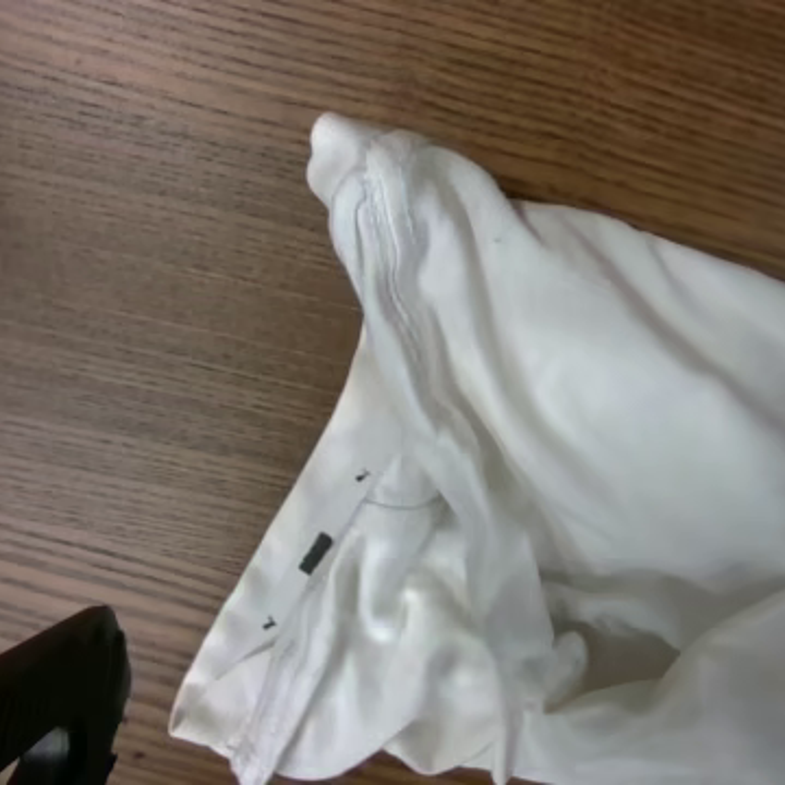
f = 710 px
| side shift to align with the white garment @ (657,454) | 0.047 meters right |
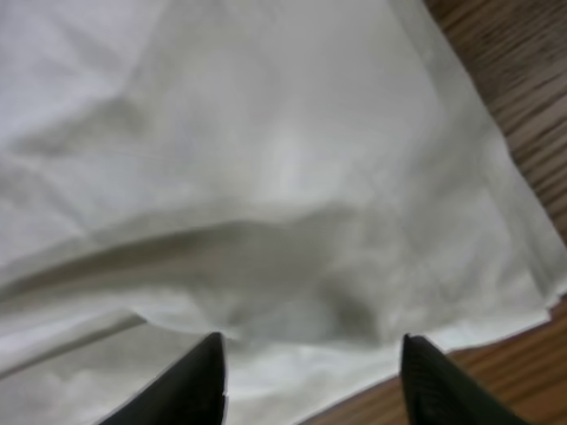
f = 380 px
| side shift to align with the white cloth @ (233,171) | 0.025 meters left |
